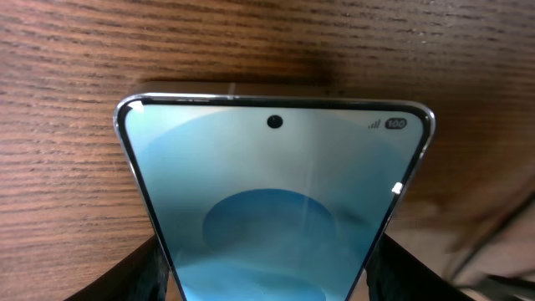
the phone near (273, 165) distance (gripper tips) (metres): 0.04
